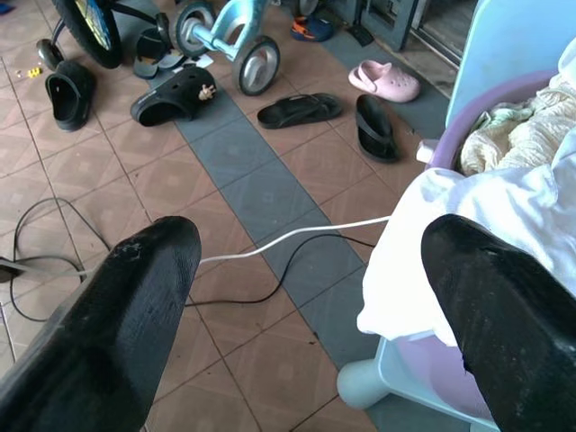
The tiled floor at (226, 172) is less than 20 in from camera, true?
no

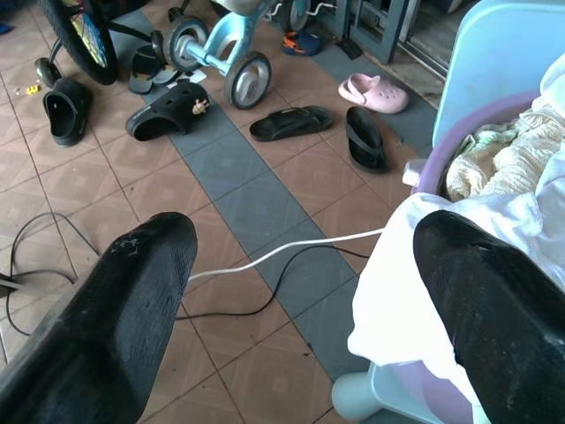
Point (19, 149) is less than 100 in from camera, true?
yes

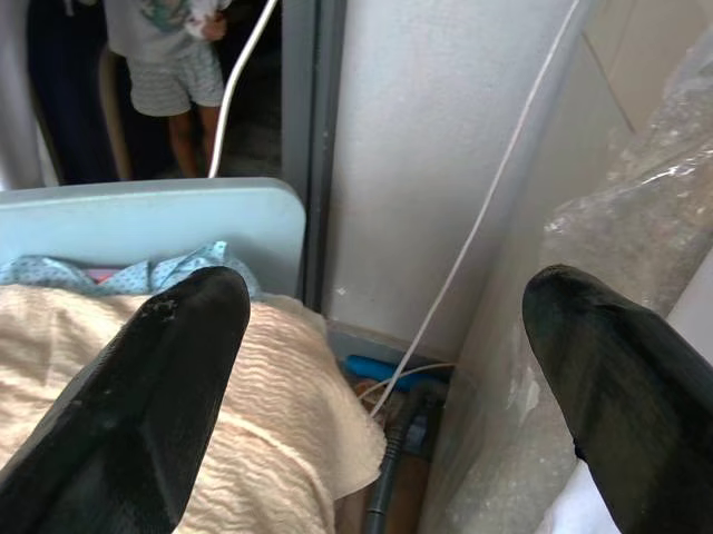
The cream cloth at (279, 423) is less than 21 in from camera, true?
yes

